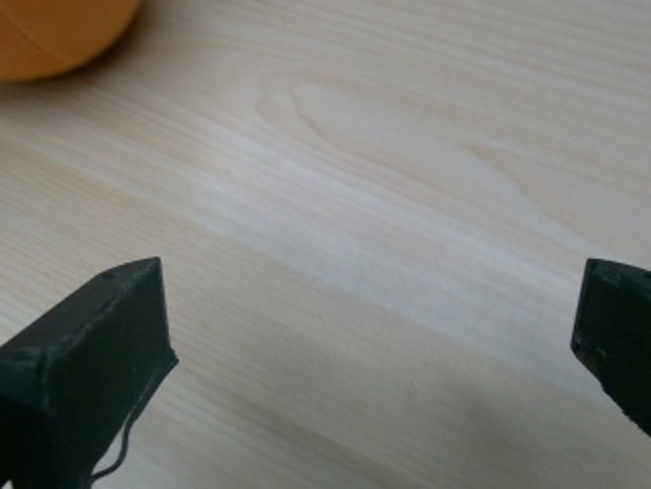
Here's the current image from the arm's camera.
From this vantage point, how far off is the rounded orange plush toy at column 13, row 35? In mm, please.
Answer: 138 mm
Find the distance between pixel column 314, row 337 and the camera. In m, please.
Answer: 0.126 m
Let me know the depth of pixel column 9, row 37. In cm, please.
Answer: 13.9 cm
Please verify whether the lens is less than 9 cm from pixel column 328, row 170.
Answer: no
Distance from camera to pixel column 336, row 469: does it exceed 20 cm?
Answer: no
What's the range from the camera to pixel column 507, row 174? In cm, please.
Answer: 15.4 cm
